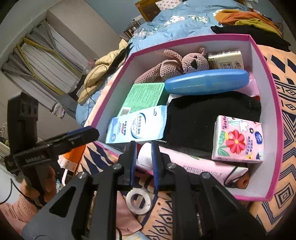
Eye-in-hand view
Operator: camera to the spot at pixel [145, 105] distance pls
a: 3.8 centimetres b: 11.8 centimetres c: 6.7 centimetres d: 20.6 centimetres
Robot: d: 20.6 centimetres
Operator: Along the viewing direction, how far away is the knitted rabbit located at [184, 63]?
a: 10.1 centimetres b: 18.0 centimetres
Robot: b: 18.0 centimetres
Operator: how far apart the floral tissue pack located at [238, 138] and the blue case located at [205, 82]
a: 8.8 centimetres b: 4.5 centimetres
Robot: a: 8.8 centimetres
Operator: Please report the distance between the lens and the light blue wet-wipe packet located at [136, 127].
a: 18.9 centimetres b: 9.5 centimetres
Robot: a: 18.9 centimetres
